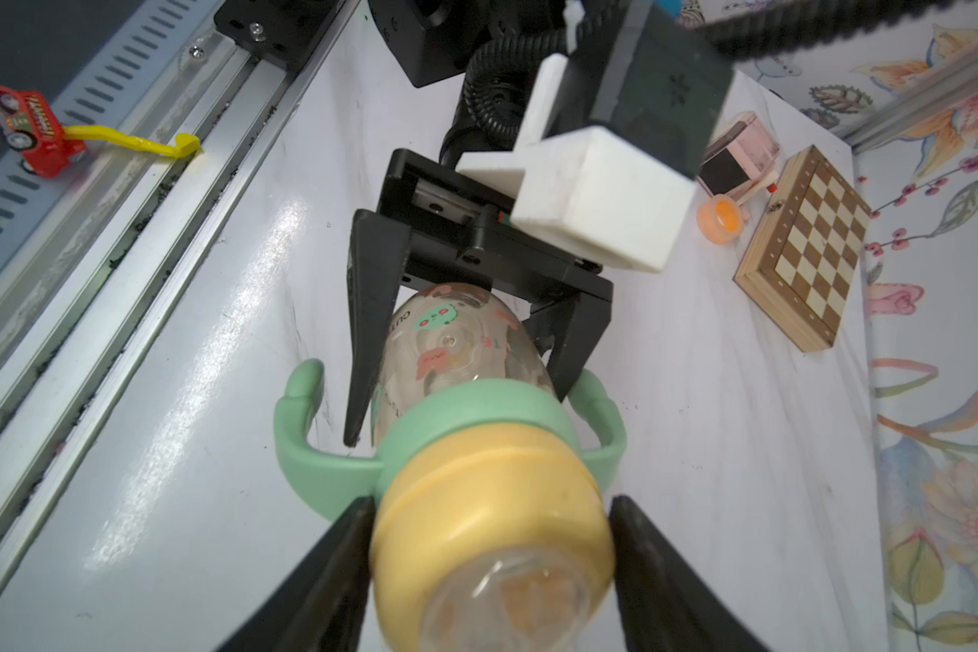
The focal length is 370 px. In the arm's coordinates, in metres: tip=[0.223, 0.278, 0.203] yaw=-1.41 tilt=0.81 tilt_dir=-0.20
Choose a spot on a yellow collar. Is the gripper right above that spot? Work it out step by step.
Yellow collar: at (488, 508)
Spot straight below the gripper: (492, 521)
Gap right in the image ≈ -0.010 m
Gap up in the image ≈ 0.008 m
Image right, in the arm's axes = (cos(yaw), sin(yaw)) = (cos(-1.41), sin(-1.41)) = (0.160, -0.987)
Image up, in the arm's axes = (-sin(yaw), cos(yaw)) = (0.987, 0.160)
Move = gap right · image right + gap up · image up = -0.010 · (0.160, -0.987) + 0.008 · (0.987, 0.160) = (0.006, 0.011) m
Target = tip + move = (0.223, 0.278) + (0.006, 0.011) = (0.229, 0.289) m
Distance to move = √(0.006² + 0.011²) = 0.013 m
Lined up (within 0.02 m)? 0.013 < 0.02, so yes
